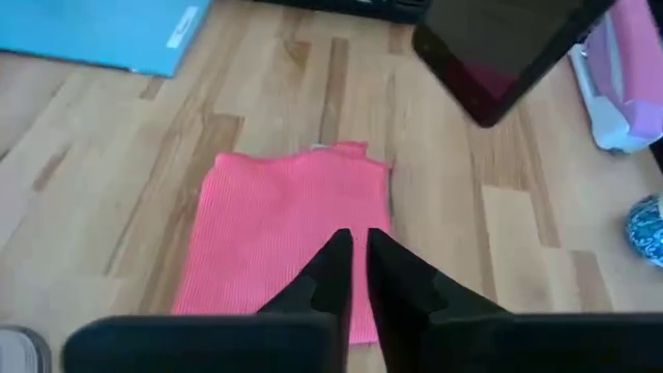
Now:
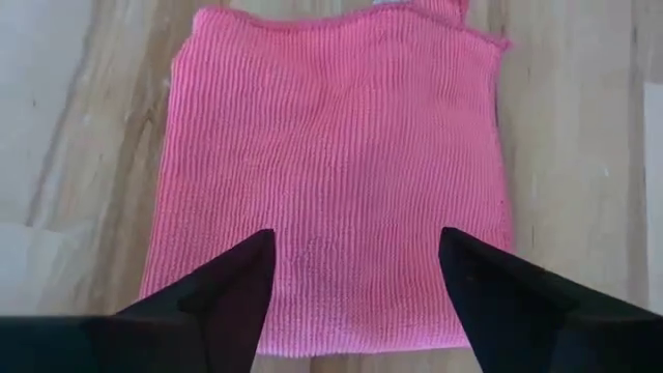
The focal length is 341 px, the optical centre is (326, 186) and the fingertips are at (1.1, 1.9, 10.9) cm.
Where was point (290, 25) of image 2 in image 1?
[267, 160]
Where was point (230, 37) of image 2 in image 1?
[235, 168]
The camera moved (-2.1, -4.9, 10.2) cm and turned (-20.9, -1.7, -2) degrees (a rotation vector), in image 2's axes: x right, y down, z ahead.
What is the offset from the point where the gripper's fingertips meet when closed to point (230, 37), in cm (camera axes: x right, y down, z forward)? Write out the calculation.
Match in image 1: (235, 168)
Lens distortion: small
Without the rotation = (235, 168) rotated by (20.9, 1.7, 2) degrees = (241, 32)
Shift in x = 241 - 230 = 11 px
Pixels from centre = 241 - 326 = -85 px
Depth = (focal length * move right - pixels from centre * move ahead) / shift = (341 * (-2.1) - (-85) * 10.2) / 11 = (-716.1 - (-867)) / 11 = 150.9 / 11 = 13.7 cm
Right of the camera = (x - centre x) * depth / focal length = (230 - 326) * 13.7 / 341 = -3.9 cm
Down from the camera = (y - centre y) * depth / focal length = (37 - 186) * 13.7 / 341 = -6.0 cm
Offset = (right, down, depth) - fingertips = (-3.9, -6.0, 13.7) - (1.1, 1.9, 10.9) = (-5.0, -7.9, 2.8) cm
Would the fingertips close on that exact spot? no
